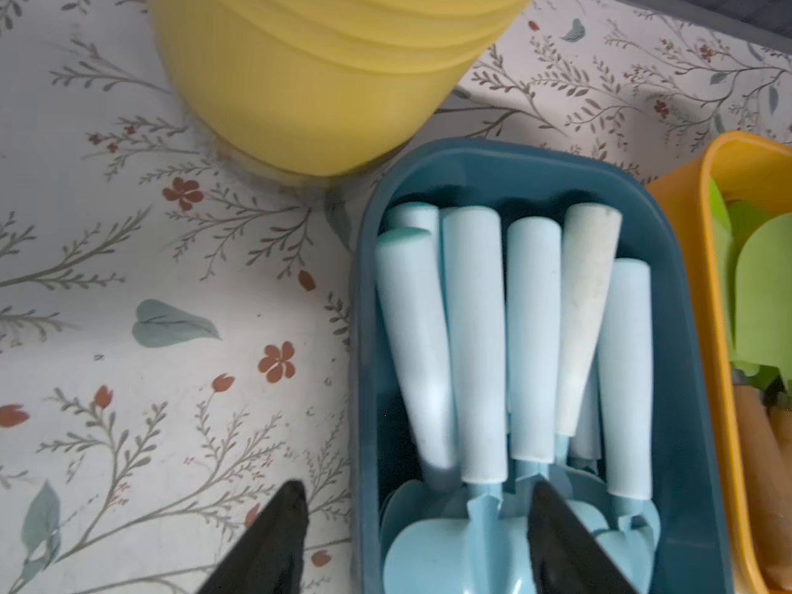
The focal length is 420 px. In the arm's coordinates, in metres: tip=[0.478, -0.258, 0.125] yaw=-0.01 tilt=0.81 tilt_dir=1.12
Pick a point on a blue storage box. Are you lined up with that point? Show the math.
Blue storage box: at (523, 181)
Spot straight below the gripper: (363, 468)
Error right in the picture ~ 0.078 m
Error up in the picture ~ 0.109 m
Picture right, in the arm's axes = (cos(yaw), sin(yaw)) = (cos(-0.01), sin(-0.01)) = (1.000, -0.010)
Picture up, in the arm's axes = (-sin(yaw), cos(yaw)) = (0.010, 1.000)
Move = error right * picture right + error up * picture up = 0.078 * (1.000, -0.010) + 0.109 * (0.010, 1.000) = (0.079, 0.108) m
New position = tip + move = (0.478, -0.258) + (0.079, 0.108) = (0.557, -0.150) m
Length of the move = sqrt(0.079**2 + 0.108**2) = 0.134 m
Lined up (within 0.02 m)? 0.134 >= 0.02, so no
